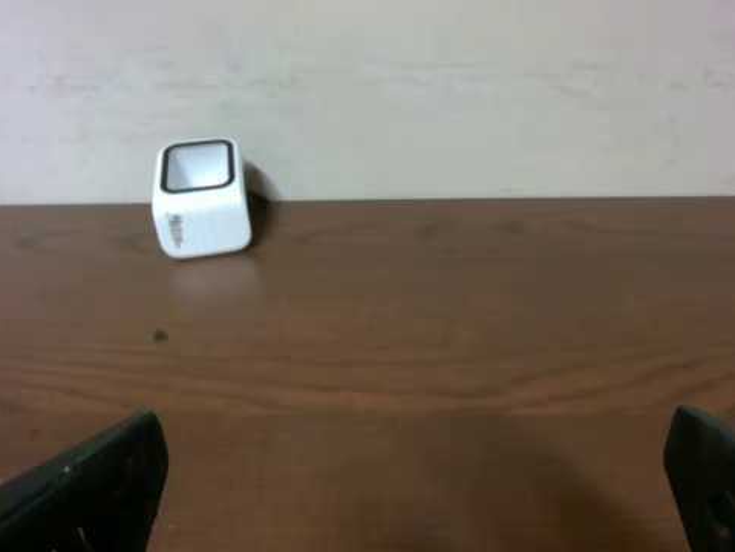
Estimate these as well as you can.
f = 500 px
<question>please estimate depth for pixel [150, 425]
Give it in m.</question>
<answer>Its depth is about 0.094 meters.</answer>
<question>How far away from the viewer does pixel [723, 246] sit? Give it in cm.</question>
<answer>Maybe 46.4 centimeters.</answer>
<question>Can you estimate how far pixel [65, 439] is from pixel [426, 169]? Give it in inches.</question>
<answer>Best guess: 17.3 inches.</answer>
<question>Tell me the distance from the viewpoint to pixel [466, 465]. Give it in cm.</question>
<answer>Pixel [466, 465] sits about 28.1 centimeters away.</answer>
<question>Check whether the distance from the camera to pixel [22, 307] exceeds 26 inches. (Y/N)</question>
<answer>N.</answer>
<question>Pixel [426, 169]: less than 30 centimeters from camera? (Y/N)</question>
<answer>N.</answer>
